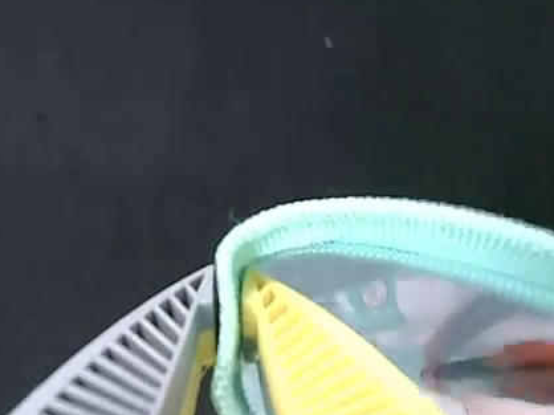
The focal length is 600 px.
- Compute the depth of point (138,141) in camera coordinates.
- 298 mm.
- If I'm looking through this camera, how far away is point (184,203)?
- 292 mm.
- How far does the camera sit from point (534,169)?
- 298 mm.
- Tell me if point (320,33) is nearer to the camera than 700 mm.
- Yep.
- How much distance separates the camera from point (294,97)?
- 303 mm.
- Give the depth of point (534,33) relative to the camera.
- 310 mm.
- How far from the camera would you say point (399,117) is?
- 302 mm.
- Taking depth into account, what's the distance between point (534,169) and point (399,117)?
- 69 mm.
